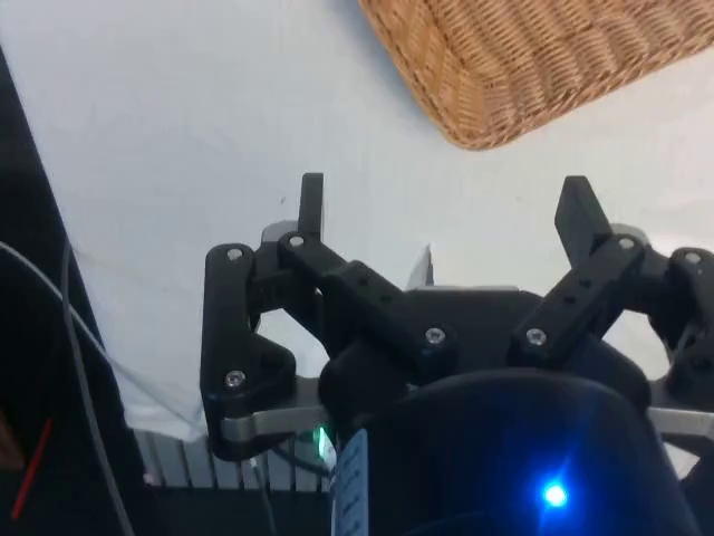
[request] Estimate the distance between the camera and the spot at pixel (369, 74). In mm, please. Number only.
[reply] 572
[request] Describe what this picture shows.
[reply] A black two-fingered robot gripper with a glowing blue light is open above a white-covered surface, with part of a tan wicker basket at the top right and cables on the dark area at the left.
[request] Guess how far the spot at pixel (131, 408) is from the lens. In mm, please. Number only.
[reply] 934
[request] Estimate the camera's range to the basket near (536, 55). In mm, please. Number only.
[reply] 544
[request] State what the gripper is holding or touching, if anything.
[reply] The gripper is open and isn't holding anything.
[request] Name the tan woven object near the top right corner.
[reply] It is a wicker basket.
